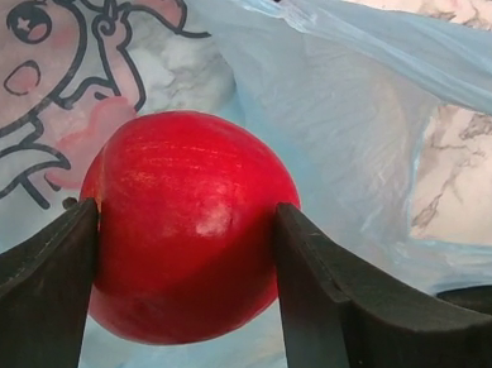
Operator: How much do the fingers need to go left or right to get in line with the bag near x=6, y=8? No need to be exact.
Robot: Relative to the jaws, the side-to-side position of the bag is 10 cm to the left.
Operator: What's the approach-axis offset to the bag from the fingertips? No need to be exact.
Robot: For the fingertips to be even with the bag, the arm must advance 15 cm.
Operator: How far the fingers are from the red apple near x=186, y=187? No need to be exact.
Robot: The gap between the jaw tips and the red apple is about 2 cm.
